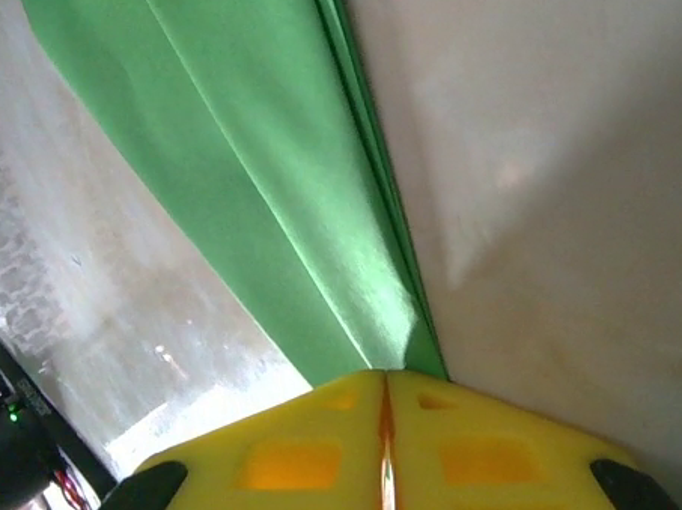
Please say distance from gripper finger tip until the paper at (x=226, y=112). Tell me briefly.
About 5 centimetres from the paper at (x=226, y=112).

